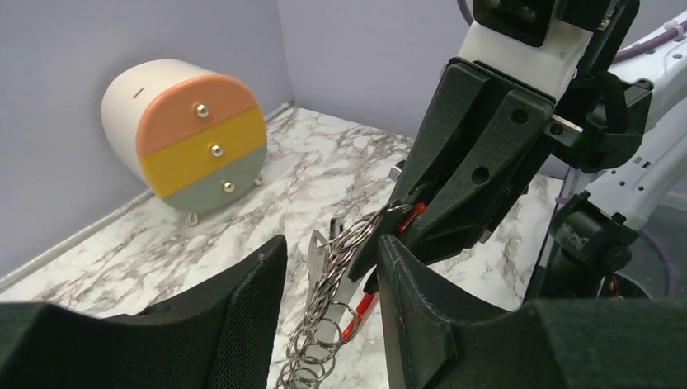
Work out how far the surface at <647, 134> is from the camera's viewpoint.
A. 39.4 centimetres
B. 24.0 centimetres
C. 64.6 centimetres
A. 39.4 centimetres
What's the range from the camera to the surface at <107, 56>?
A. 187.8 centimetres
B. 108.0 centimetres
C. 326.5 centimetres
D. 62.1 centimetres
D. 62.1 centimetres
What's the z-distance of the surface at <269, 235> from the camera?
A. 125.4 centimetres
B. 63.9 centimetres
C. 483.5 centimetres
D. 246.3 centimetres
B. 63.9 centimetres
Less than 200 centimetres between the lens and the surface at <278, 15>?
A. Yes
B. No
A. Yes
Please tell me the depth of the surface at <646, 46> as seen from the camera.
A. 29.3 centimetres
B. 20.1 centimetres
A. 29.3 centimetres
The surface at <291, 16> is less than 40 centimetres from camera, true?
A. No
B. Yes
A. No
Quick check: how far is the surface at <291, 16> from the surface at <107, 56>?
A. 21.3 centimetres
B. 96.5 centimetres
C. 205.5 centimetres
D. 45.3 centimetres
D. 45.3 centimetres
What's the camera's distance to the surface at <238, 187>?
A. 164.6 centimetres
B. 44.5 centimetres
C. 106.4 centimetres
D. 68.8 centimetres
D. 68.8 centimetres
